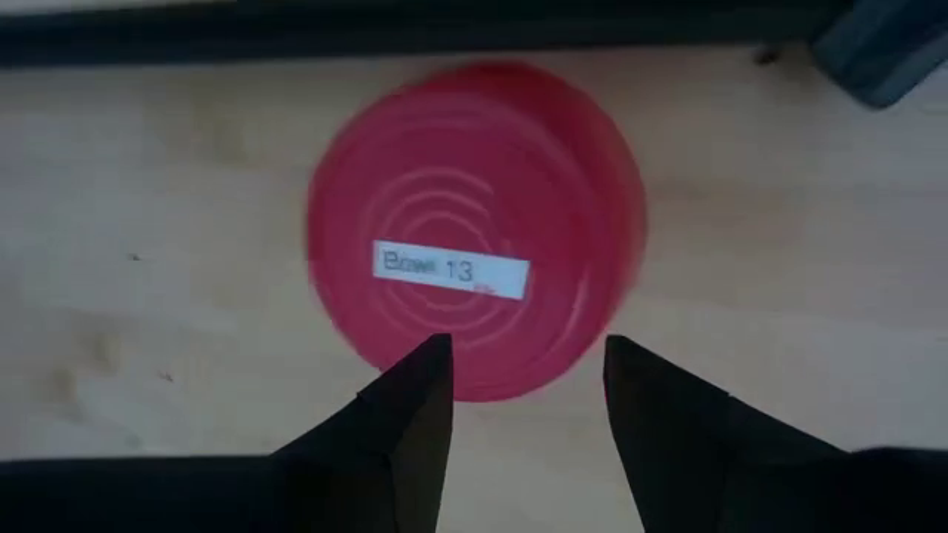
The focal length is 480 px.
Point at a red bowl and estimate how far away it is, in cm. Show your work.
Location: (474, 267)
Edge pixels: (334, 140), (612, 312)
Size in the image = √((612 − 334)² + (312 − 140)²) = 327 px
True size ≈ 9.5 cm
Depth = focal length × true size / size in the image = 480 × 9.5 / 327 = 13.9 cm
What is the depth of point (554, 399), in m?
0.20
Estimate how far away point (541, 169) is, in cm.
12.5
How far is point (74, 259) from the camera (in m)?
0.26
